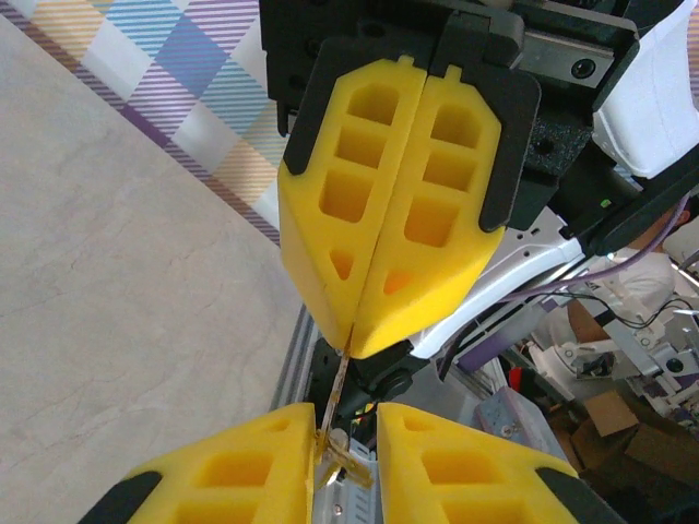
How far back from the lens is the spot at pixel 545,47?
About 4.5 in

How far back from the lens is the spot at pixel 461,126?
About 3.8 in

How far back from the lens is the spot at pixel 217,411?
About 16.3 in

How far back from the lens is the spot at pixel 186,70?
About 26.8 in

